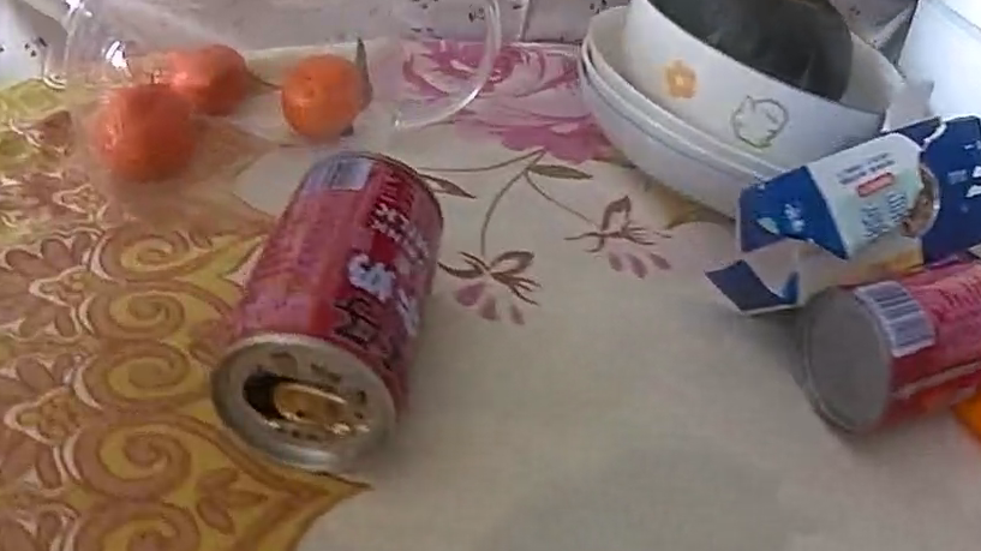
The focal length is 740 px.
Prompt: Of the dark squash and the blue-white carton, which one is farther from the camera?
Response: The dark squash.

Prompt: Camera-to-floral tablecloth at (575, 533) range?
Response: Around 0.193 meters.

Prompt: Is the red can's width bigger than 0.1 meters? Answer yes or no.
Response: No.

